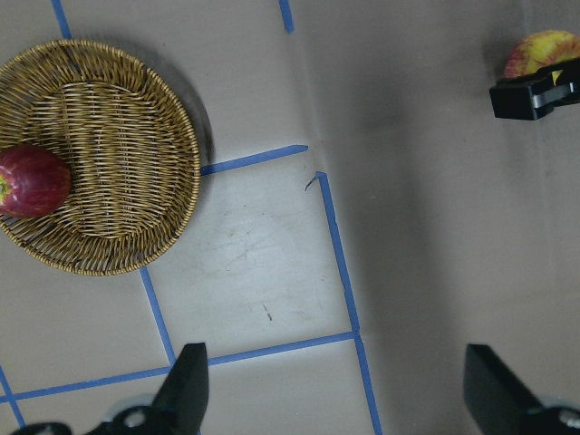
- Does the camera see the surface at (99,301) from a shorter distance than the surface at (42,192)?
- No
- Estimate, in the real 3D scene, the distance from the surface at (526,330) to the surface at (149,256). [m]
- 0.451 m
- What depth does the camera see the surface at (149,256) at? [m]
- 0.465 m
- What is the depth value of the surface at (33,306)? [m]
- 0.527 m
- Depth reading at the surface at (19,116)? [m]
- 0.457 m
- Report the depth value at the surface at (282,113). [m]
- 0.459 m
